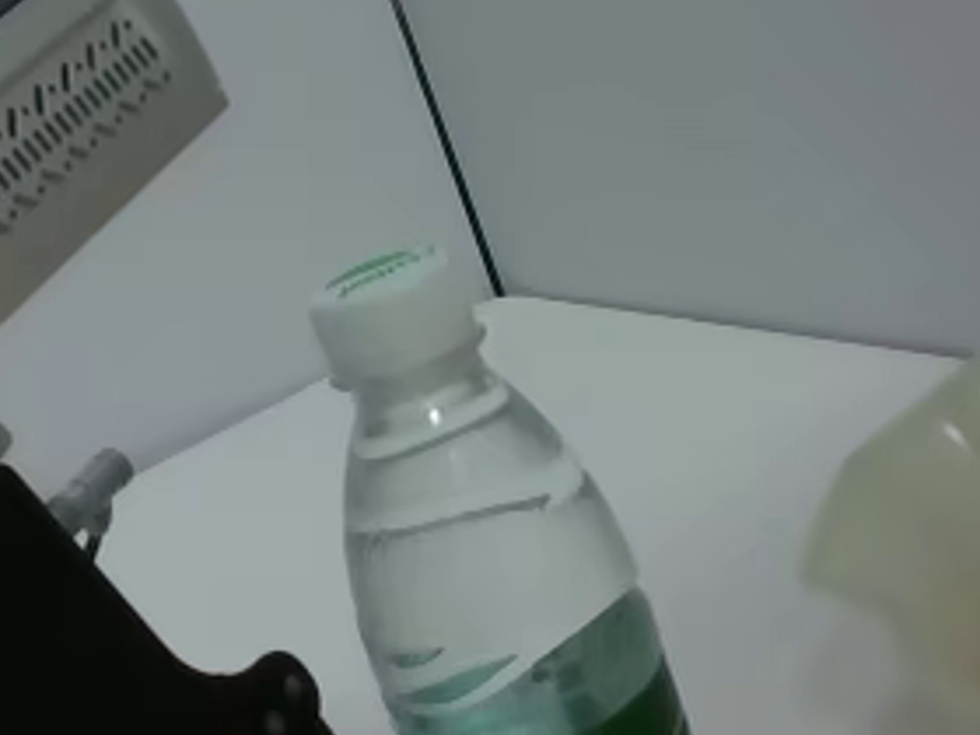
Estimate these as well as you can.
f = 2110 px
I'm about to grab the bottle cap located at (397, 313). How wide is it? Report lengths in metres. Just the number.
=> 0.022
